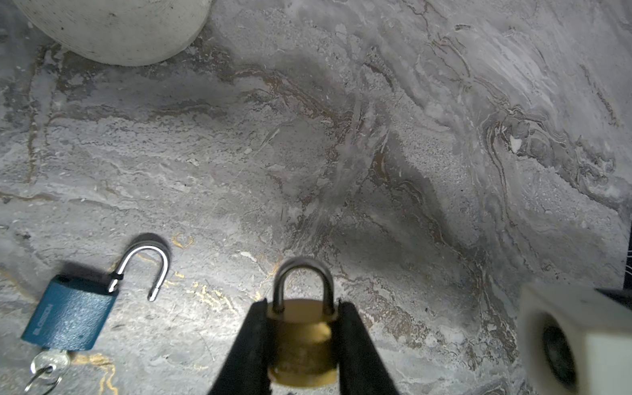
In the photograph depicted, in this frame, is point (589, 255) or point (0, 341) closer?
point (0, 341)

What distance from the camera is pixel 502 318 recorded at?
1.143 feet

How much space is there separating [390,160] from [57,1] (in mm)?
267

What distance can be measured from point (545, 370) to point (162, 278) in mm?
207

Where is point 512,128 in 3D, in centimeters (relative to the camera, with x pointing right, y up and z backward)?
(23.5, 7.8, -32.5)

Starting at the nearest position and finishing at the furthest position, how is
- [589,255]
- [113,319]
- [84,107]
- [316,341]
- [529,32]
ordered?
[316,341], [84,107], [113,319], [529,32], [589,255]

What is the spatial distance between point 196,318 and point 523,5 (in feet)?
1.527

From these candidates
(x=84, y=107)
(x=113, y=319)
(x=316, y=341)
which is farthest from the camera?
(x=113, y=319)

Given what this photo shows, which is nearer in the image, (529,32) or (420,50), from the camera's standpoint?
(420,50)

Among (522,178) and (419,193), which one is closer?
(419,193)

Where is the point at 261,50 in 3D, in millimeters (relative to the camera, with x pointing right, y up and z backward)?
(-43, 110, -203)

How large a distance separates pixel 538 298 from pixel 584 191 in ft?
1.401

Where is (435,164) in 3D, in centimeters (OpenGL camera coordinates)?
(12.4, 3.3, -28.5)

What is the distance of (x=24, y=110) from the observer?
154mm

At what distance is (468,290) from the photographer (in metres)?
0.322

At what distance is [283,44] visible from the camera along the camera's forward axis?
0.210 metres

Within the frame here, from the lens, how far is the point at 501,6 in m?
0.298

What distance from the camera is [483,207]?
318mm

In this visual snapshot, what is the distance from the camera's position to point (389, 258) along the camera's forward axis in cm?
27.5

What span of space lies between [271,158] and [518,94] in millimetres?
313

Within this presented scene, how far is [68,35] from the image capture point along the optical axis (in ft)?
0.491

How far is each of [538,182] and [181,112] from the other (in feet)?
1.361

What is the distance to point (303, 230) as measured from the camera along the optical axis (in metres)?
0.235
